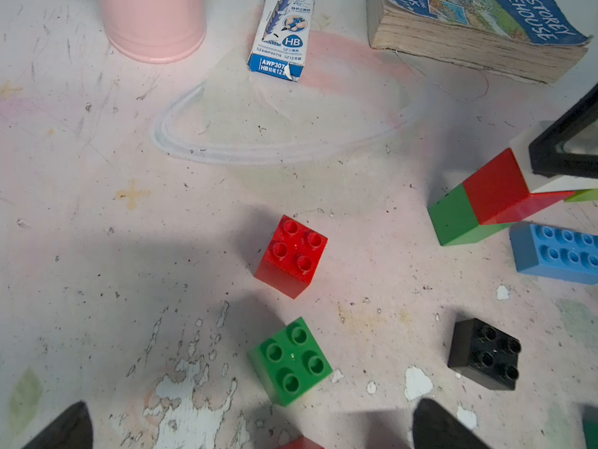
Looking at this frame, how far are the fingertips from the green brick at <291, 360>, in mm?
86
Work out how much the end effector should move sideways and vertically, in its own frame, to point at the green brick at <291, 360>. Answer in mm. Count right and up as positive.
(21, -55)
